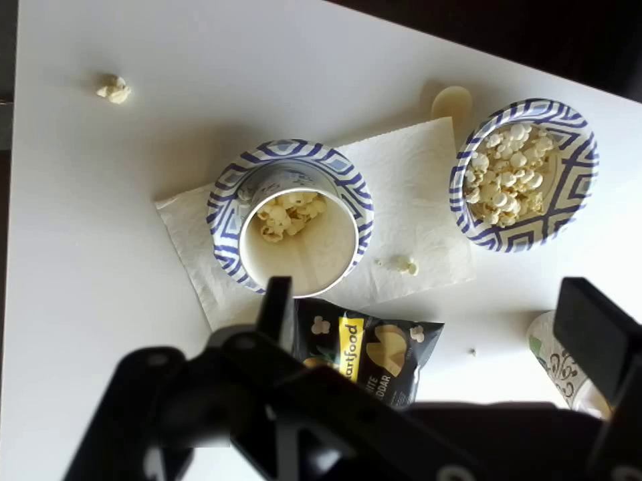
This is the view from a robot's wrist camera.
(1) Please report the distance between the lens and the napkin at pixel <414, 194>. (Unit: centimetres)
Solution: 48.5 centimetres.
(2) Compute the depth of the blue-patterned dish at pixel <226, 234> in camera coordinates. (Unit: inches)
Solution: 16.9 inches from the camera.
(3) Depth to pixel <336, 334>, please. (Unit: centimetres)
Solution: I'd say 49.9 centimetres.
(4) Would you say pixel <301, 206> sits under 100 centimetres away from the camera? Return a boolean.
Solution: True
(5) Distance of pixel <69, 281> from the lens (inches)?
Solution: About 18.5 inches from the camera.
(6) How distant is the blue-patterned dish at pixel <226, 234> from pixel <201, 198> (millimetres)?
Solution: About 50 millimetres.
